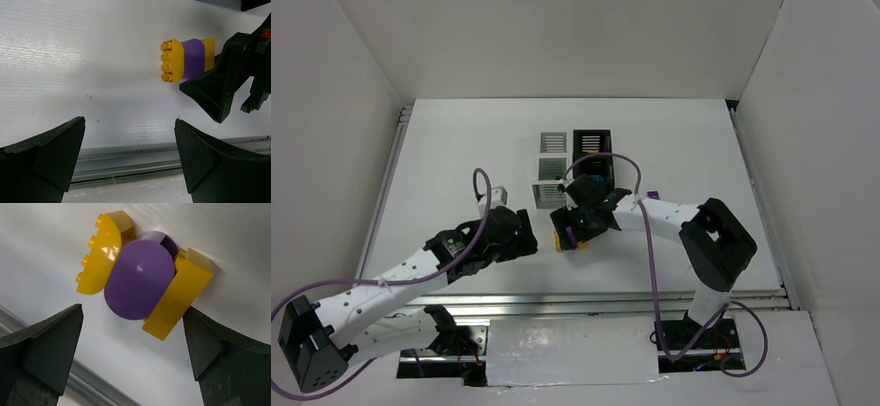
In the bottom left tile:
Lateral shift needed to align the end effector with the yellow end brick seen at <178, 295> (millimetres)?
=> 31 millimetres to the right
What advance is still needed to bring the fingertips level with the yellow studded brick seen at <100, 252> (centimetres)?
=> Approx. 1.8 centimetres
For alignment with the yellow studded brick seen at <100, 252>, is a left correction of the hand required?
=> Yes
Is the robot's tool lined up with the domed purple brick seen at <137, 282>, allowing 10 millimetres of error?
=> No
